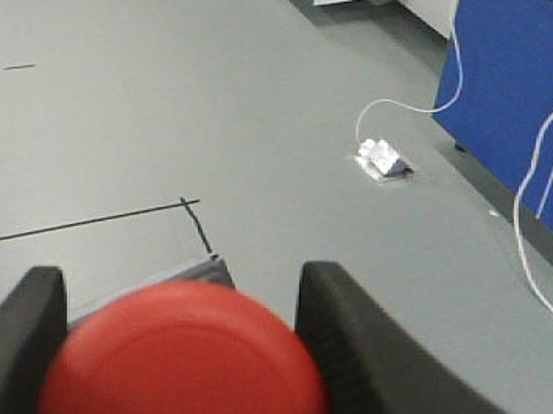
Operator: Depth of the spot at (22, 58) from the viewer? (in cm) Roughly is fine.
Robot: About 215 cm.
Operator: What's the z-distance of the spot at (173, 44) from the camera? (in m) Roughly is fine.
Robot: About 2.28 m.
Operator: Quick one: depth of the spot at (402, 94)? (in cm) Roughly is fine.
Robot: About 213 cm.
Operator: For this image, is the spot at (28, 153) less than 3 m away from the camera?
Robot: Yep.
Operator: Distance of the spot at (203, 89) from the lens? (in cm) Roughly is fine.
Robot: About 208 cm.
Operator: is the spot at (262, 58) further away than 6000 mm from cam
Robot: Nope.
